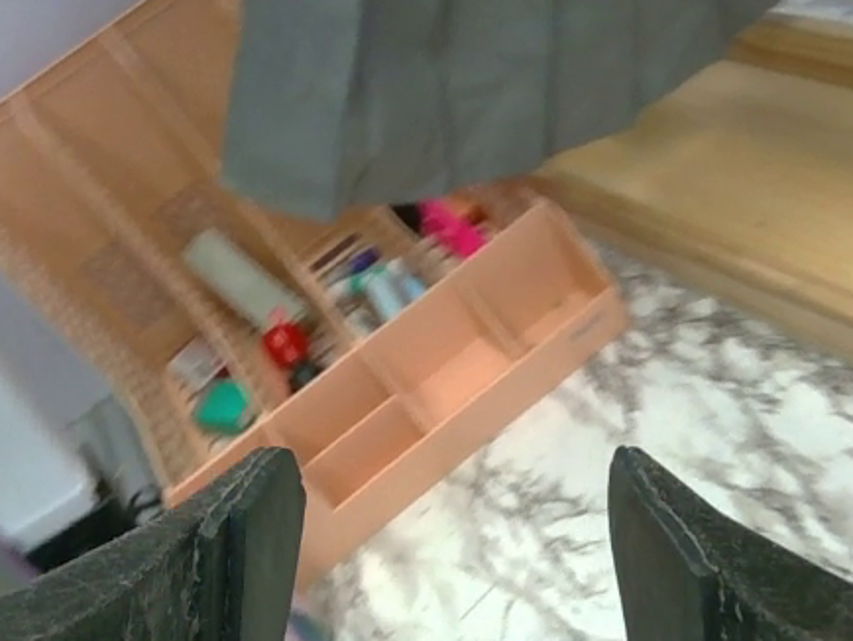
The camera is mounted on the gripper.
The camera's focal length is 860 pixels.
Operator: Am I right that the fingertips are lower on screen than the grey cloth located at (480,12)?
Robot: Yes.
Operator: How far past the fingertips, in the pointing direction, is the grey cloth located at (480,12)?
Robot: The grey cloth located at (480,12) is 13.4 inches ahead.
